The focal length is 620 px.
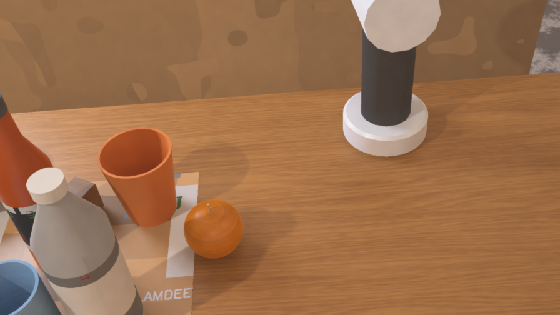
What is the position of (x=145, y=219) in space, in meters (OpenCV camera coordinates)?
(-0.159, 0.073, 0.733)

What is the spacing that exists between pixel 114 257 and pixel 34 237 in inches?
2.84

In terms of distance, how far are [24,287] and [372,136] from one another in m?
0.436

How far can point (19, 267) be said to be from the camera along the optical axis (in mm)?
583

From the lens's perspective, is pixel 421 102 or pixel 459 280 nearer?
pixel 459 280

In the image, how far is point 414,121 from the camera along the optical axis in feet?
2.618

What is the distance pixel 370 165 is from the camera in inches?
31.30

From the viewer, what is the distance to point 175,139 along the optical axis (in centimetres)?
86.1

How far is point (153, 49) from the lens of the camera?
41.59 inches

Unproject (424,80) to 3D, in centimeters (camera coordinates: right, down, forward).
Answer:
(25.9, -13.9, 111.7)

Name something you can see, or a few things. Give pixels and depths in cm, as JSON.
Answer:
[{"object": "bottle", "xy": [79, 250], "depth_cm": 52.6}, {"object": "cup", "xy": [145, 189], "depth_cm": 69.1}]

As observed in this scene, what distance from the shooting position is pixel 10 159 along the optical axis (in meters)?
0.597

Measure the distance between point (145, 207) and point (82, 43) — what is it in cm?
45.0

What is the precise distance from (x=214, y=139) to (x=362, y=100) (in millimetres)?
211

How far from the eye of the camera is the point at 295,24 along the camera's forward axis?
3.383 ft

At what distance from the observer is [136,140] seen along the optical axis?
73.9 cm

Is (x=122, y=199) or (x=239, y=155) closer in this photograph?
(x=122, y=199)

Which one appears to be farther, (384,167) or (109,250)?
(384,167)
